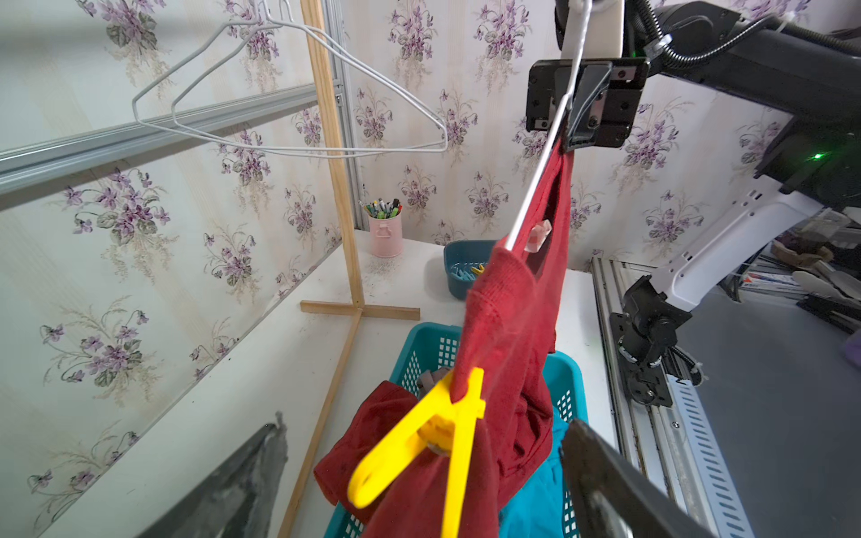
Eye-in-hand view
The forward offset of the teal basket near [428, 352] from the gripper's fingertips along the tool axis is 333 millimetres.
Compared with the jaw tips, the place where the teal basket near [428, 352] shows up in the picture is higher.
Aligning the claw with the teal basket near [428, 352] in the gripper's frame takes 6 millimetres right and 266 millimetres down.
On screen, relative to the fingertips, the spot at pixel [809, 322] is higher.
